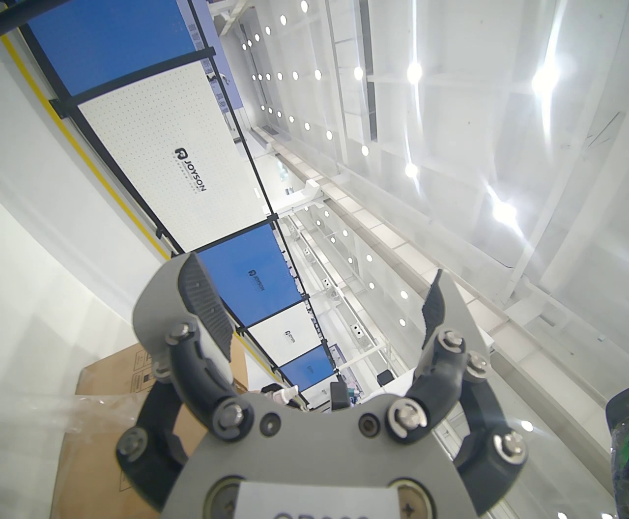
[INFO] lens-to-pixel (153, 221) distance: 2.23 meters
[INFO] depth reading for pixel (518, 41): 2.84 meters
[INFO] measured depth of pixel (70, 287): 0.40 meters
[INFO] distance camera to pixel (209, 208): 2.29 meters
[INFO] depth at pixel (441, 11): 3.37 meters
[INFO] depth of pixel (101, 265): 1.37 meters
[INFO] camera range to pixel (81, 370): 0.33 meters
